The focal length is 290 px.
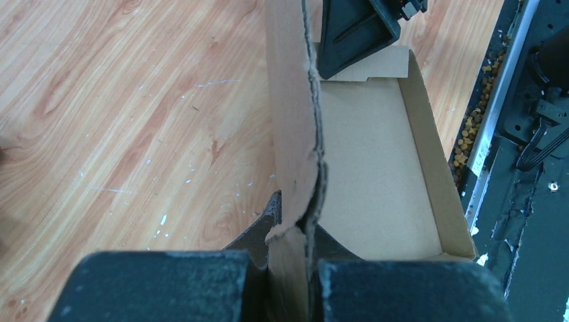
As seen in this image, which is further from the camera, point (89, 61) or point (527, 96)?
point (527, 96)

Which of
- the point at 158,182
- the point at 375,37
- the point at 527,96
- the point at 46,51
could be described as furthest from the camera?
the point at 527,96

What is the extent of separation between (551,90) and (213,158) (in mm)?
352

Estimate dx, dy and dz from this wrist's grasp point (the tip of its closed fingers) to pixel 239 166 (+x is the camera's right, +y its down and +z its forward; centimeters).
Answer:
(-4.4, -1.5, 11.4)

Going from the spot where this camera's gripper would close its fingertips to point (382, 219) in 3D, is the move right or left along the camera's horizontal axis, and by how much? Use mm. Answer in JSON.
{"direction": "right", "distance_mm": 83}

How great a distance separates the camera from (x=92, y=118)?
0.263 m

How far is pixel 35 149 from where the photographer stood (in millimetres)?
252

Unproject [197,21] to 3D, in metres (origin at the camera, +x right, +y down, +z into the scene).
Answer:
(-0.095, -0.147, 0.298)

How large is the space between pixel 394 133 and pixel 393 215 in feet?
0.254

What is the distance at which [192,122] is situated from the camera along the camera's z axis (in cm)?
27.0

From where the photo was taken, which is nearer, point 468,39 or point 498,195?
point 498,195

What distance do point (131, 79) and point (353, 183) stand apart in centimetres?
23.1

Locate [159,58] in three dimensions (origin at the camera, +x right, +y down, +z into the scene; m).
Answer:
(-0.128, -0.104, 0.284)

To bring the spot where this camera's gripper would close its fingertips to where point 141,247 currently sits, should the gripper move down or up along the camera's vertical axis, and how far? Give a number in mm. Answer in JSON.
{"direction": "down", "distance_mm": 53}

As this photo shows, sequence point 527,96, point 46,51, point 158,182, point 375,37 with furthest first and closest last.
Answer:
point 527,96 > point 46,51 > point 158,182 > point 375,37

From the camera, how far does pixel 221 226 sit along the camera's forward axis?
0.249 meters

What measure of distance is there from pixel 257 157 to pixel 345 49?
0.394ft

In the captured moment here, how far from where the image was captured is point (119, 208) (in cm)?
24.6

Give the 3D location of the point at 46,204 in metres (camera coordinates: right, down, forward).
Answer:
(-0.205, 0.035, 0.242)

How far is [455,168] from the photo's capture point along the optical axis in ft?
0.985

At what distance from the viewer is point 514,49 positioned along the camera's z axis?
320mm

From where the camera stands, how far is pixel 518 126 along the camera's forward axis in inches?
11.55

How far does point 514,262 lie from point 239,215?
9.92 inches

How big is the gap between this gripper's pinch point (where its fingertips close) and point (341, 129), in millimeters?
139

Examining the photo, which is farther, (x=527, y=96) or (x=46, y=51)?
(x=527, y=96)

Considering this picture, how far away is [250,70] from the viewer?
0.947ft

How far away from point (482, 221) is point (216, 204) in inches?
9.71
